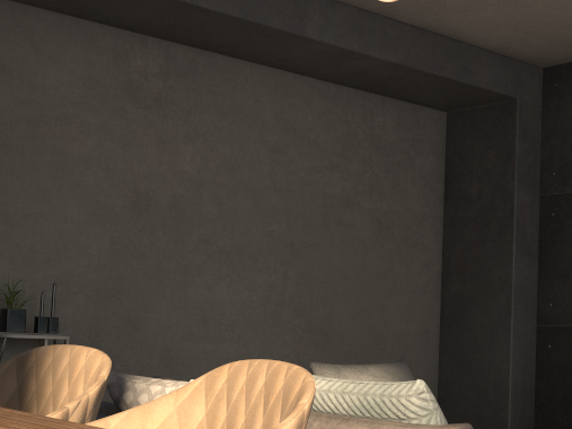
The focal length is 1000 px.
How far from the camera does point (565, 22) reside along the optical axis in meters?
6.76

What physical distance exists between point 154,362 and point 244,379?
493 centimetres

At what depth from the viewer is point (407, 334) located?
7.81 meters

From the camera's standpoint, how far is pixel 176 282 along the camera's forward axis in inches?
257

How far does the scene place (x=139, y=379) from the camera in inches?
122

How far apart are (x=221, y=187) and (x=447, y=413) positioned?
270 centimetres

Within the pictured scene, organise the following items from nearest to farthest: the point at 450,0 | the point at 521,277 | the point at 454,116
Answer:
the point at 450,0, the point at 521,277, the point at 454,116

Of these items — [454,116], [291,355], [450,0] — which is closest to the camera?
[450,0]

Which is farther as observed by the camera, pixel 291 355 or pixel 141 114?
pixel 291 355

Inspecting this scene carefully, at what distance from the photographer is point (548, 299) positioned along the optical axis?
24.9 feet

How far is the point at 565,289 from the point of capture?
7.47 metres

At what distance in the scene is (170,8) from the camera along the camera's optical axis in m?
5.96

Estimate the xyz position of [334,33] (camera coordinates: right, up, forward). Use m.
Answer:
(0.32, 1.17, 6.54)

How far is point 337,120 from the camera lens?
750cm

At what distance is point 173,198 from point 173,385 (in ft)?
12.1

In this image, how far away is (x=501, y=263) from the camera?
7.62m

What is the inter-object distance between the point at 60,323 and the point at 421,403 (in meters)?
4.06

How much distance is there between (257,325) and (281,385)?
5.49m

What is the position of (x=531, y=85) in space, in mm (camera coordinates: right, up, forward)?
(1925, 1008, 7789)

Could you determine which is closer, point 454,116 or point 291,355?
point 291,355

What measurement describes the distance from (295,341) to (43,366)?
5.08 meters

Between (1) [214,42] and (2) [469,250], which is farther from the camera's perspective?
(2) [469,250]

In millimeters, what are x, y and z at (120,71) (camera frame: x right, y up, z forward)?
(-1046, 898, 6388)
